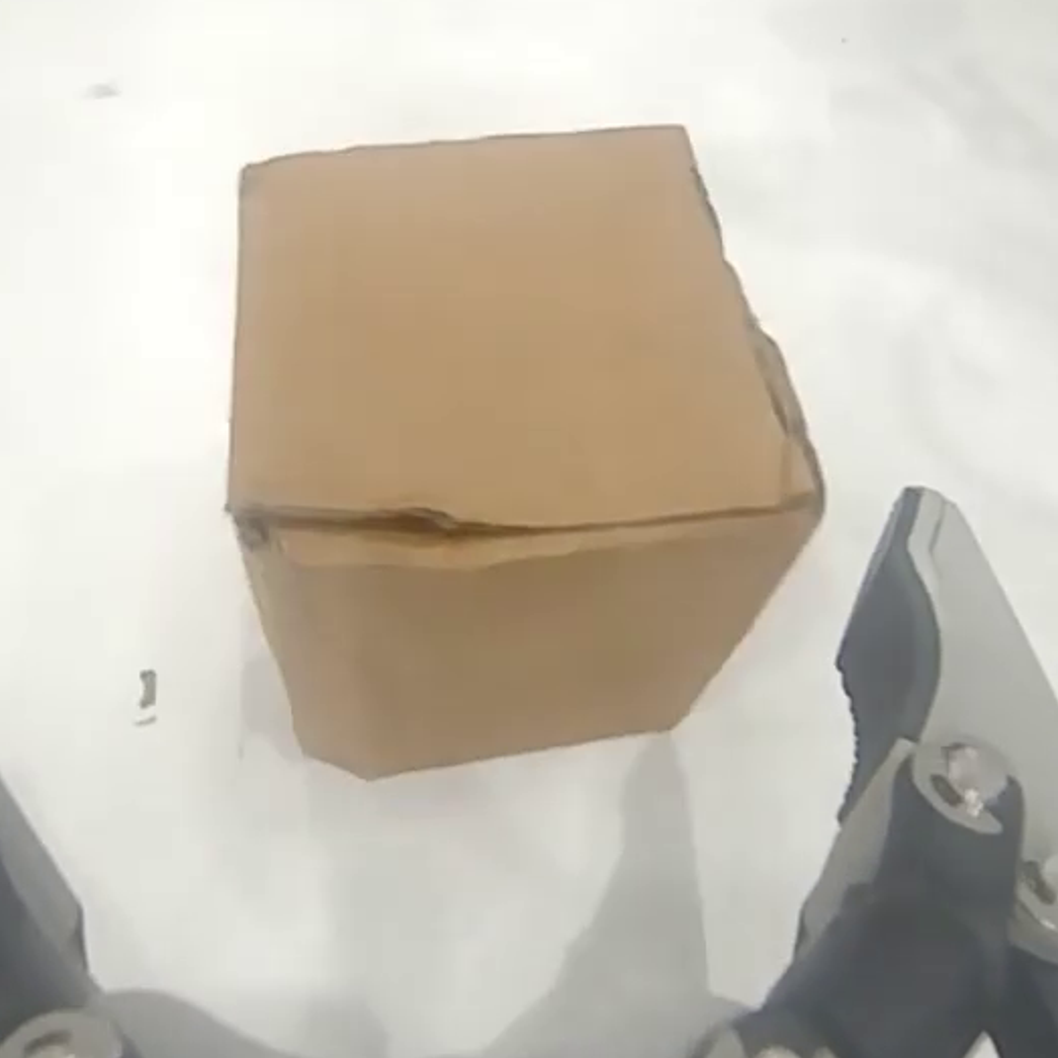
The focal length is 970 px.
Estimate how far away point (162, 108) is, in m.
0.313
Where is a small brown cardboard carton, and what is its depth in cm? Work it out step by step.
Position in the image: (508, 444)
Endpoints: (227, 484), (794, 390)
Size in the image = sqrt((794 - 227)^2 + (484 - 390)^2) = 575 px
True size: about 8.1 cm
Distance = focal length * true size / size in the image = 970 * 8.1 / 575 = 13.7 cm
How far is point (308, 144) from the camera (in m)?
0.303
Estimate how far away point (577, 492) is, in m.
0.127
